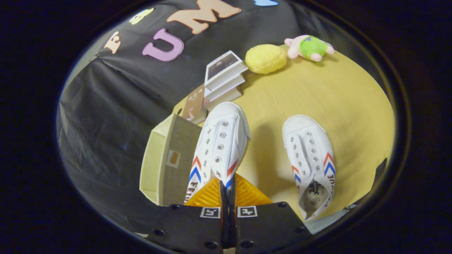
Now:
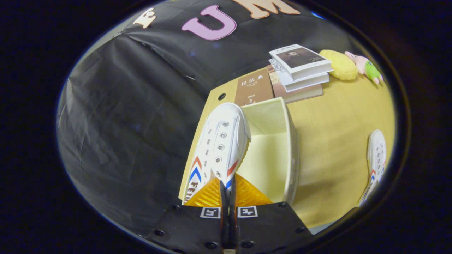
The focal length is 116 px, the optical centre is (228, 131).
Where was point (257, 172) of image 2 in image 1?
hidden
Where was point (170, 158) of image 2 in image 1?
hidden
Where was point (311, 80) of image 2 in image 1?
[227, 85]
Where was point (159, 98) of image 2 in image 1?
[134, 118]
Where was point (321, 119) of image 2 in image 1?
hidden
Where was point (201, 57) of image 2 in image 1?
[162, 78]
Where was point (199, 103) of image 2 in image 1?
hidden
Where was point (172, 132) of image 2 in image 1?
hidden
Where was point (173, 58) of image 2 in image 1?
[141, 81]
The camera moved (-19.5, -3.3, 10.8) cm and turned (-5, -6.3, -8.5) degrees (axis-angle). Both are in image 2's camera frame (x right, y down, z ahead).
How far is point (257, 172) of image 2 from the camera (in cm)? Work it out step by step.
Same point in image 1: hidden, so can't triangulate
Depth ~ 30.4 cm
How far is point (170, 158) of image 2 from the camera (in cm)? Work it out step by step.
Same point in image 1: hidden, so can't triangulate
Depth ~ 70.3 cm
